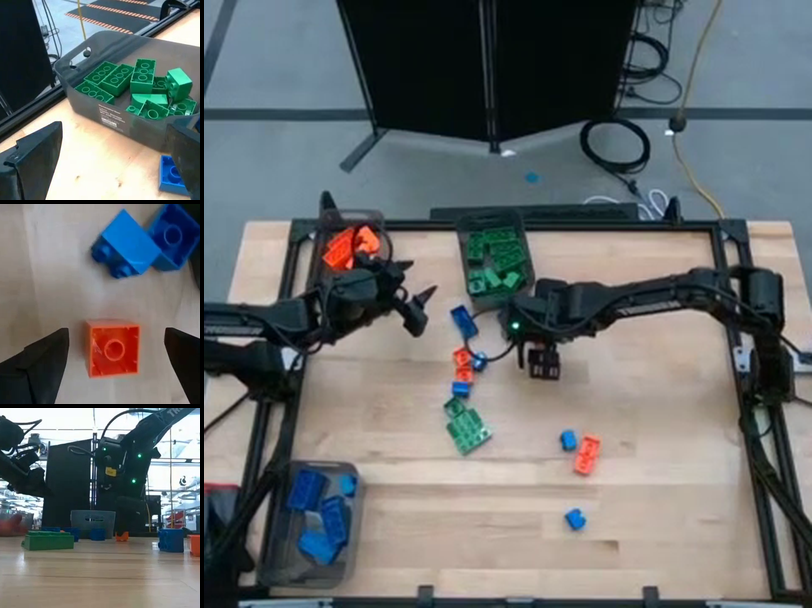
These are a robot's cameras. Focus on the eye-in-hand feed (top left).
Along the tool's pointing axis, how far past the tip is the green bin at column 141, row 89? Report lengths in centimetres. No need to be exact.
Looks like 16 cm.
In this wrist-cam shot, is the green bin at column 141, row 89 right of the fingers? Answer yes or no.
Yes.
